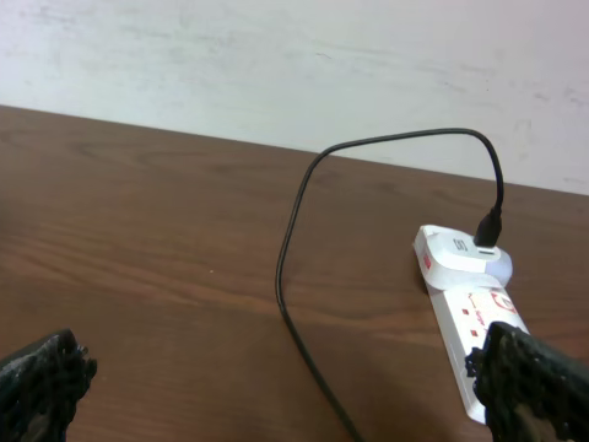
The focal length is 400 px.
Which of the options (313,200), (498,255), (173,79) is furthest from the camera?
(173,79)

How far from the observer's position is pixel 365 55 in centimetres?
54.1

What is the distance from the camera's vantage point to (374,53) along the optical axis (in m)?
0.538

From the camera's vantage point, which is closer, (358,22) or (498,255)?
(498,255)

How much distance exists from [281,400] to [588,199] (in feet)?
1.911

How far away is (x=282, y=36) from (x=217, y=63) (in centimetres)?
10.0

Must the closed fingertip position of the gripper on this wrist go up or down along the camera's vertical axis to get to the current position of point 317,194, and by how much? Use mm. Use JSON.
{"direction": "up", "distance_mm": 67}

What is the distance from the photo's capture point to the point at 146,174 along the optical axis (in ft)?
1.613

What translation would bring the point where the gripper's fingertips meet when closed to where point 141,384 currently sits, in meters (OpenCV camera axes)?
(-0.095, 0.073, 0.161)

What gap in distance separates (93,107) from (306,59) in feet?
1.122

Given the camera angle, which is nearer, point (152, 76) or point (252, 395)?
point (252, 395)

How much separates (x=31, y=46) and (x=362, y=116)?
50.4 centimetres

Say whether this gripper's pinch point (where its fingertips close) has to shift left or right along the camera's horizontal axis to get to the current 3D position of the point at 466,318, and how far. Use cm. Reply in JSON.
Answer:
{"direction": "right", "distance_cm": 14.0}

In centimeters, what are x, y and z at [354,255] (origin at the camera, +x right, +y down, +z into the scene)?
(5.9, 3.5, 40.4)

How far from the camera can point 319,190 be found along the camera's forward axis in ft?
1.676

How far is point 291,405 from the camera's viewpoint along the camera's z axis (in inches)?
10.23

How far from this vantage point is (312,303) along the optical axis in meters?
0.341

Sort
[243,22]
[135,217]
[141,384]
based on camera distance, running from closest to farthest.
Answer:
1. [141,384]
2. [135,217]
3. [243,22]

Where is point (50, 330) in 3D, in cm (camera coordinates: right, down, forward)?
(-17.8, 8.0, 28.0)

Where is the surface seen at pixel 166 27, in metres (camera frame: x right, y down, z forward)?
(-0.179, -0.269, 0.541)

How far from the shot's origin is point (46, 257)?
0.344m

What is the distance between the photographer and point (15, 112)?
2.036 ft

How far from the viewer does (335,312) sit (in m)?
0.337

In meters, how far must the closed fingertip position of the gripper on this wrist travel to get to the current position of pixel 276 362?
0.202

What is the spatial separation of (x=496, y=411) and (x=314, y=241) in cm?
33.5

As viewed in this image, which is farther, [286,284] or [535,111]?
[535,111]

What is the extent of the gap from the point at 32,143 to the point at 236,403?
0.486 metres
